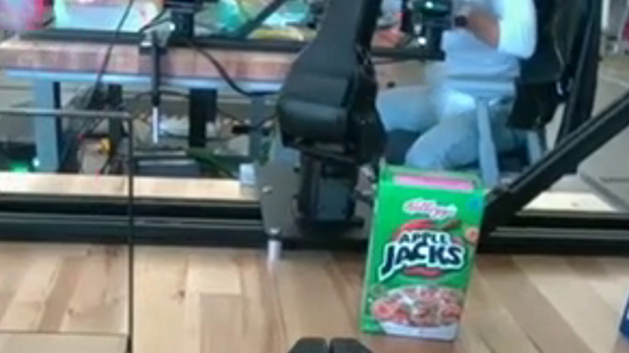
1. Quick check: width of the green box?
0.075 m
